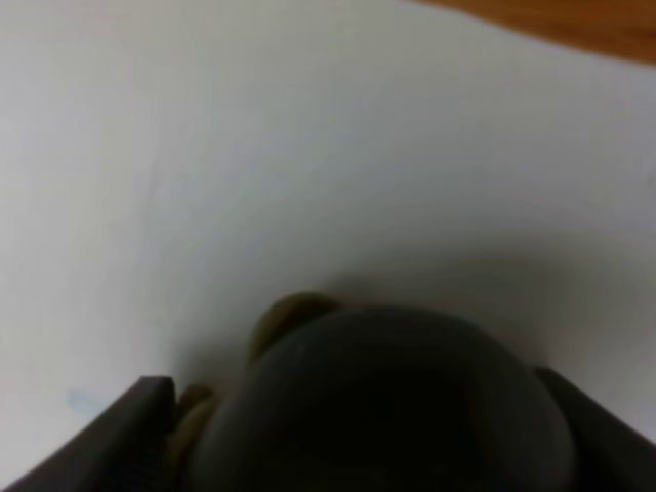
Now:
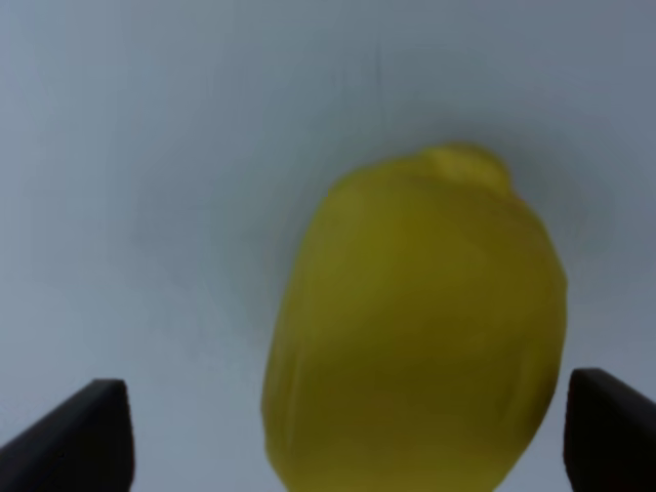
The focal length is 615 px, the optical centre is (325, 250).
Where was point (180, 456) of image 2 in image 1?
out of view
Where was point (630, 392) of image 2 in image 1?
on the gripper
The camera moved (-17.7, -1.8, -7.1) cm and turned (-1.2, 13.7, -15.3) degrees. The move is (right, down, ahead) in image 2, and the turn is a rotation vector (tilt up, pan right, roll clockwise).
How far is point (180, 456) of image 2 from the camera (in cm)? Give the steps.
In image 1: out of view, so can't triangulate
Depth by eye ≈ 17.9 cm
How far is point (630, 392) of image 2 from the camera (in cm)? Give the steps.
In image 1: it moves with the camera, so can't triangulate
Depth by eye ≈ 10.5 cm
